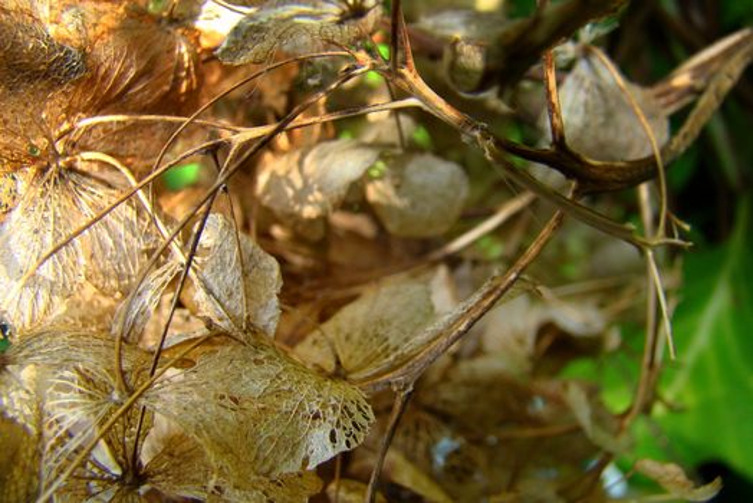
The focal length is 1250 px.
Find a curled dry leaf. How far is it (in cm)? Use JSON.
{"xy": [262, 411], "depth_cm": 11.2}
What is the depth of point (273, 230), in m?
0.144
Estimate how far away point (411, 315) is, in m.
0.132
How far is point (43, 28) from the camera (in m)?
0.115
